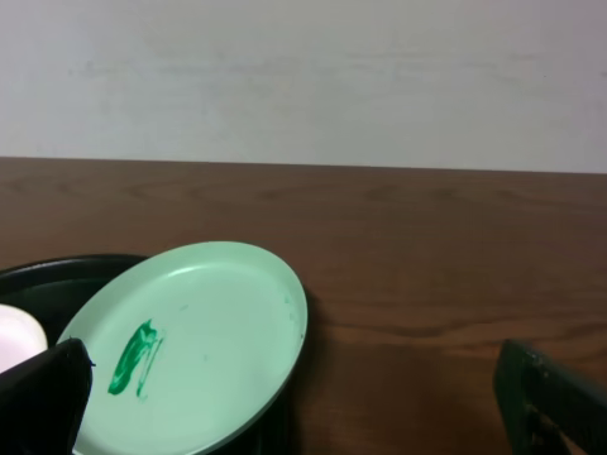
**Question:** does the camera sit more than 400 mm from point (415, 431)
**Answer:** no

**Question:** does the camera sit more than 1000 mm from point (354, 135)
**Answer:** no

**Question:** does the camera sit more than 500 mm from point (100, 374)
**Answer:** no

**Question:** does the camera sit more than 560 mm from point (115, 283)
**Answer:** no

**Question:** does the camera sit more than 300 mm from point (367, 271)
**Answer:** yes

